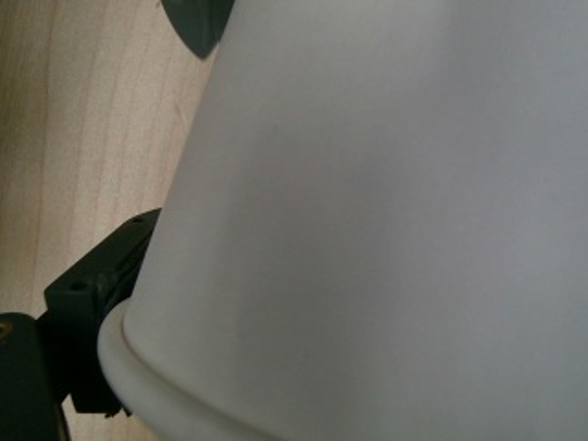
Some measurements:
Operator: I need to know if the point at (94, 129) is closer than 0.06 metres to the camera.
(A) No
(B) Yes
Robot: (A) No
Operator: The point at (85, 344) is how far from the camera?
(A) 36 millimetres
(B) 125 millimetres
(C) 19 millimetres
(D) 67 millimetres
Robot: (D) 67 millimetres
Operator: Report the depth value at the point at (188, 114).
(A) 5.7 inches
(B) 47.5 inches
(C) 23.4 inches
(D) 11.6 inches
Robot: (A) 5.7 inches
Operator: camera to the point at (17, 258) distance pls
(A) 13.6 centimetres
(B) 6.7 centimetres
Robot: (A) 13.6 centimetres
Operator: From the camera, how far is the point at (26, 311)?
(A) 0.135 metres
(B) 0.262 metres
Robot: (A) 0.135 metres
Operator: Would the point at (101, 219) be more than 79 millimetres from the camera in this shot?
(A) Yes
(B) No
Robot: (A) Yes
